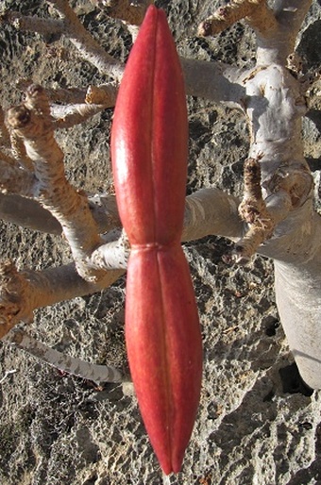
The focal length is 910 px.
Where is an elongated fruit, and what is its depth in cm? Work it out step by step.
Location: (157, 240)
Edges: (149, 9), (168, 470)
Apparent span = sqrt((168 - 149)^2 + (470 - 9)^2) = 461 px
Actual span: about 21.0 cm
Depth = focal length * actual span / apparent span = 910 * 21.0 / 461 = 41.5 cm
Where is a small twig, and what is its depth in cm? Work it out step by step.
Location: (55, 178)
Edges: (26, 93), (96, 278)
Apparent span = sqrt((96 - 26)^2 + (278 - 93)^2) = 198 px
Actual span: about 11.0 cm
Depth = focal length * actual span / apparent span = 910 * 11.0 / 198 = 50.6 cm
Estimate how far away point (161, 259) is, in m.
0.41
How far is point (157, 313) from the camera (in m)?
0.41
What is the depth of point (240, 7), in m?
0.58
